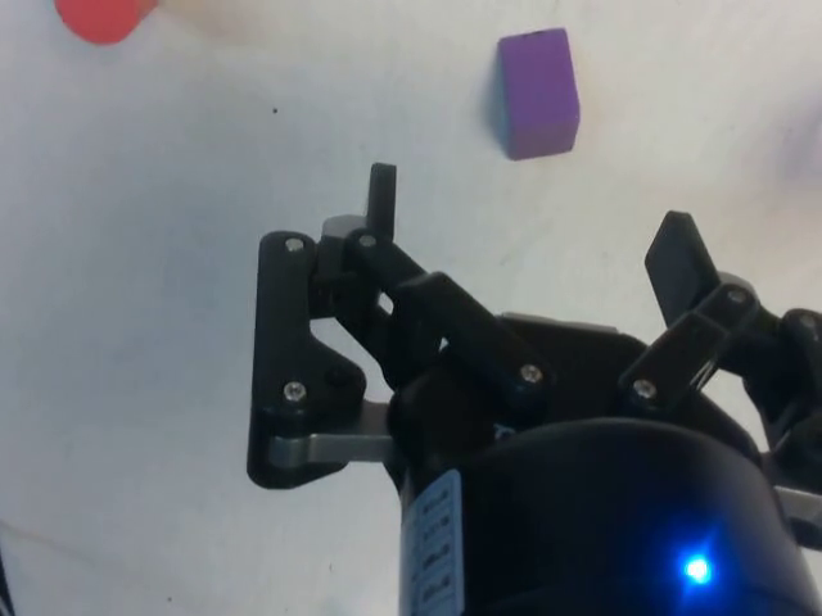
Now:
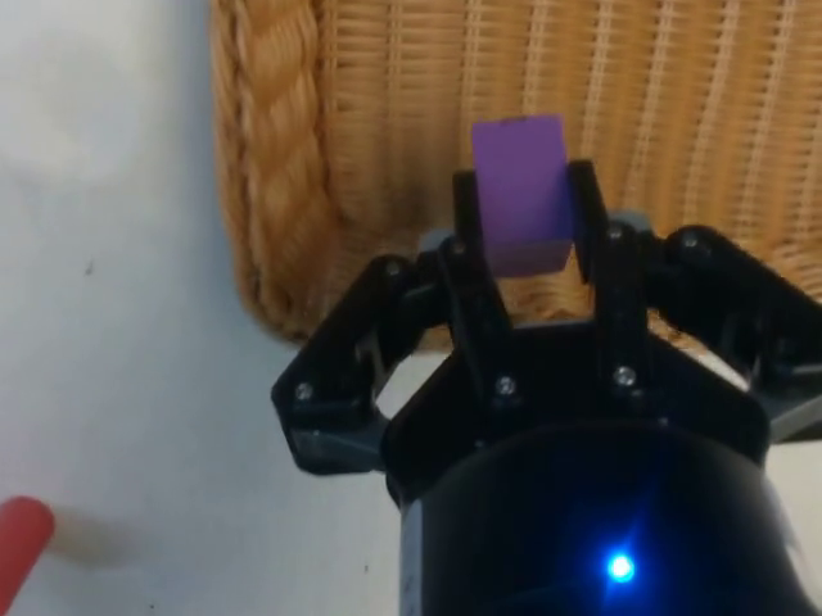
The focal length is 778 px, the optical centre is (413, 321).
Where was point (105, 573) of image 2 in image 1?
[205, 39]
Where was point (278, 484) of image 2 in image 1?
out of view
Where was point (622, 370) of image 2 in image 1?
moved
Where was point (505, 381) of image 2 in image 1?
moved
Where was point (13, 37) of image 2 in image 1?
out of view
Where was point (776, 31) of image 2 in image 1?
out of view
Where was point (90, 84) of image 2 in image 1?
out of view
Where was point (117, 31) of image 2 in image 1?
out of view
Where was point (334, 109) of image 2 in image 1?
out of view
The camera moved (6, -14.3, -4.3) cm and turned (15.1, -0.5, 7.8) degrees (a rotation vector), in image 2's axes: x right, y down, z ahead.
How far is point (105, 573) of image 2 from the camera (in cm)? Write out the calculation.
Match in image 1: (205, 39)
Lens distortion: small
Without the rotation = (205, 39) rotated by (-15.1, 0.5, -7.8) degrees = (202, 283)
Disparity in y = 283 - 573 = -290 px
Pixels from centre = 283 - 321 = -38 px
Depth = (focal length * move down - pixels from centre * move ahead) / disparity = (778 * (-14.3) - (-38) * (-4.3)) / (-290) = (-11125.4 - 163.4) / (-290) = -11288.8 / (-290) = 38.9 cm
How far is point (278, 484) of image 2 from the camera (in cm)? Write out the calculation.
Match in image 1: out of view, so can't triangulate
Estimated depth ≈ 38.2 cm
